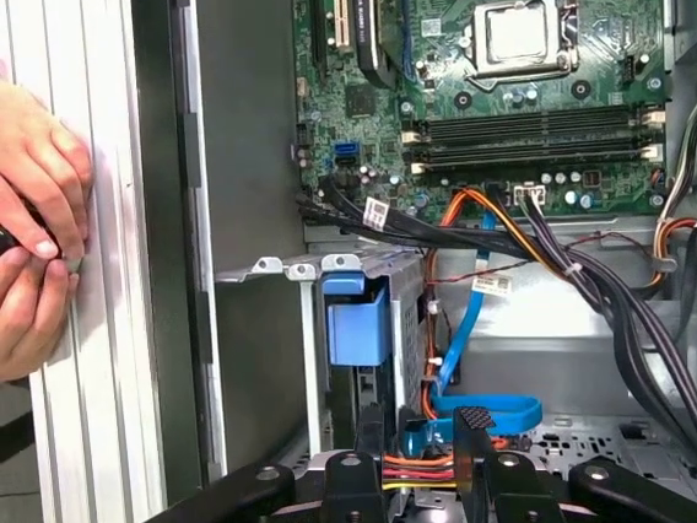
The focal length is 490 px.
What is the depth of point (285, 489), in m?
0.102
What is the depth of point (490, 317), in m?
0.351
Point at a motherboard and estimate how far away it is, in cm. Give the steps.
Position in the image: (479, 63)
Endpoints: (297, 81), (666, 81)
Apparent size = 666 - 297 = 369 px
True size ≈ 24.4 cm
Depth = focal length × true size / apparent size = 490 × 24.4 / 369 = 32.4 cm
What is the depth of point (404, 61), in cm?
32.0
